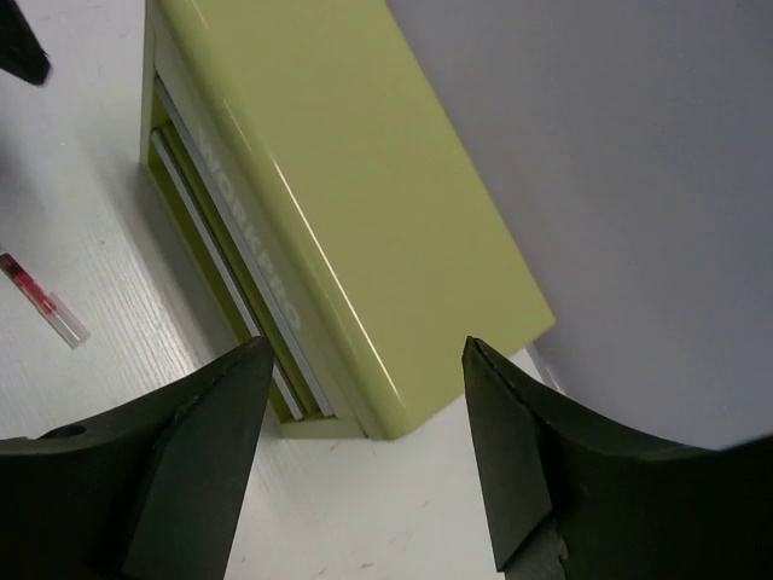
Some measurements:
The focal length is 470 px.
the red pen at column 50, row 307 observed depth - 35.1cm
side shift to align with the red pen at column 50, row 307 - left by 24.7cm
